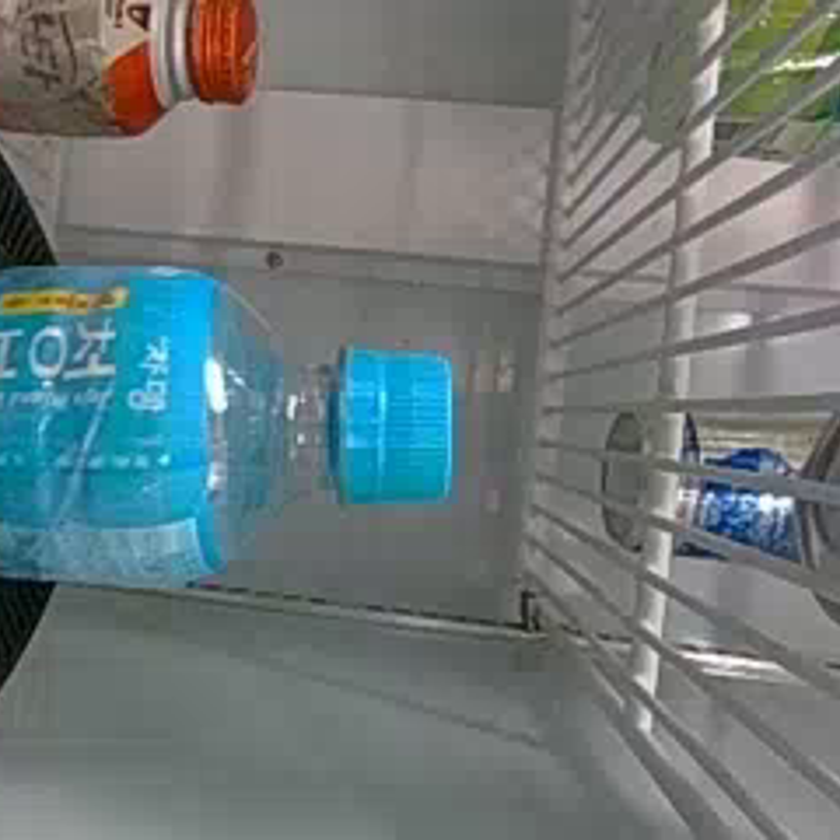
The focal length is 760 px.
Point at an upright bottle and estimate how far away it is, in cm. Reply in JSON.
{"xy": [99, 435], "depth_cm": 13.7}
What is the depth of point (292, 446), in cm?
16.2
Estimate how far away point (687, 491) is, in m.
0.242
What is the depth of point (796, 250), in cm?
16.4
